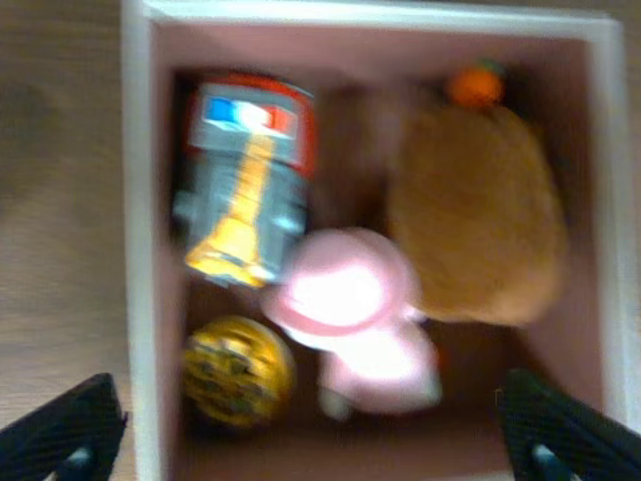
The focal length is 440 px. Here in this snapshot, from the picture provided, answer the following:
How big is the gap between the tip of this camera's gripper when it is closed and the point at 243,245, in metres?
0.089

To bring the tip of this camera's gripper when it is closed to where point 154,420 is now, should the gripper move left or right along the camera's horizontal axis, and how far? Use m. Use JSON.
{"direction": "left", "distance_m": 0.058}

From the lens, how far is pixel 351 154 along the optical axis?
0.256 meters

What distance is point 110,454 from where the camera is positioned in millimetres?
90

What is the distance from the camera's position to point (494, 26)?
0.181 m

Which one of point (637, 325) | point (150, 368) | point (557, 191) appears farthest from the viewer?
point (637, 325)

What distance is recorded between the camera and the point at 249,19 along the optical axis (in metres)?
0.169

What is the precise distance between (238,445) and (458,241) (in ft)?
0.481

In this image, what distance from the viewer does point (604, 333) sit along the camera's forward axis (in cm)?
18.6

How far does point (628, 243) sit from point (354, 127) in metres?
0.196

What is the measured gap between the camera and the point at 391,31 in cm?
18.3

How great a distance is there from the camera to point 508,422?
93 millimetres

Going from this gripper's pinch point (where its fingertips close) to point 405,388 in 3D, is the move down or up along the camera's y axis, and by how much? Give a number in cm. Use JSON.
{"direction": "down", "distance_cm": 3.9}

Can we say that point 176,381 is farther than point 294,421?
No

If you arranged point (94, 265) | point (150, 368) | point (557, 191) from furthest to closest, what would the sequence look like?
point (94, 265), point (557, 191), point (150, 368)

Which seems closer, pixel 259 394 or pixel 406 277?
pixel 406 277

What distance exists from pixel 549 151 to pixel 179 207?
0.594 ft

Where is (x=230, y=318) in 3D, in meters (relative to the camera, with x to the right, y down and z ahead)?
(-0.047, 0.041, 0.226)

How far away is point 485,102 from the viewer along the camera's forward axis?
0.705 feet

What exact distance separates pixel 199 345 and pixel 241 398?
0.035 m

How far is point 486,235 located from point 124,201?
0.189 metres

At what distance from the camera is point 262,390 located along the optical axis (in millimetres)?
217

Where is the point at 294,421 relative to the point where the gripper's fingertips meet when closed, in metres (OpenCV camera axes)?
(-0.013, 0.068, 0.149)

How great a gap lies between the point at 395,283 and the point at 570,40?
5.19 inches

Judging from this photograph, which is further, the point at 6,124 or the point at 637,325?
the point at 637,325

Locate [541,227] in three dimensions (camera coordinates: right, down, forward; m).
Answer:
(0.095, -0.005, 0.188)

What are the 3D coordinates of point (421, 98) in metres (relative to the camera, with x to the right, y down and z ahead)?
(0.060, -0.084, 0.257)
